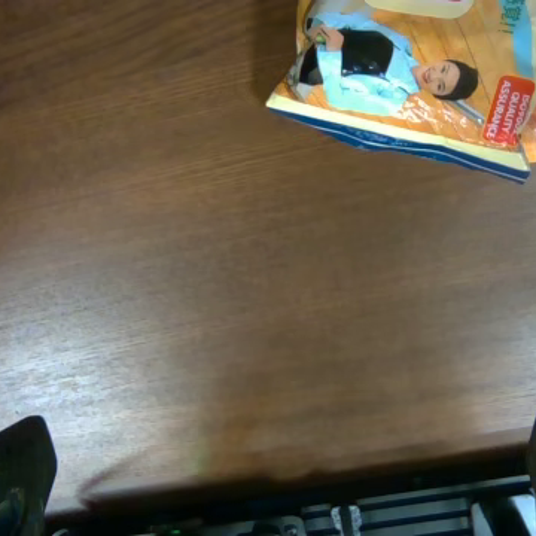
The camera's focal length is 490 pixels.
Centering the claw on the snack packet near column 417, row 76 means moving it 2.2 in to the right and 2.2 in up.
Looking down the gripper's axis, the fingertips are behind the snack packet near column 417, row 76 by 6.4 in.
